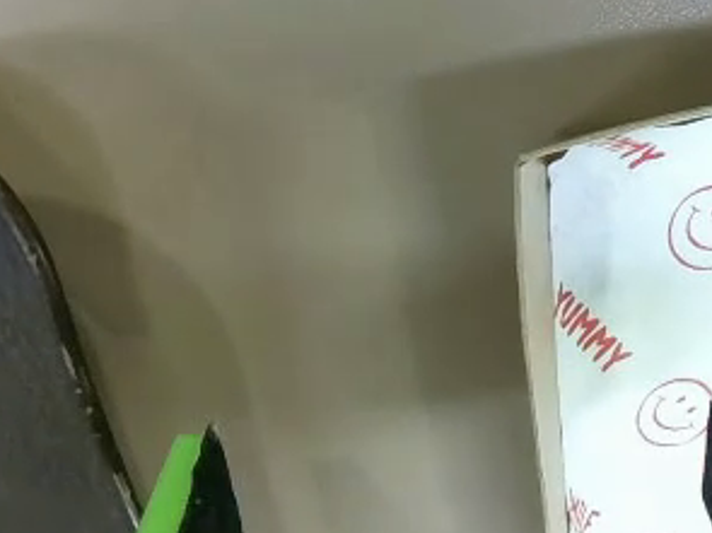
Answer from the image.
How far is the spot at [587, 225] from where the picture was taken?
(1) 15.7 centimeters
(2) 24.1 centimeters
1
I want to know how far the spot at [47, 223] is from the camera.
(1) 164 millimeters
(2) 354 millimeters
1
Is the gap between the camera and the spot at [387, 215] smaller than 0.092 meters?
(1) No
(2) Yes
1
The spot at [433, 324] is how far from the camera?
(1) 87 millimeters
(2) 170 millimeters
2
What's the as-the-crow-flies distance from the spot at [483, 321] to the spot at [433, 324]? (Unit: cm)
1.0 centimeters
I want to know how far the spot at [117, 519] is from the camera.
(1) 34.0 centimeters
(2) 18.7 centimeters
2
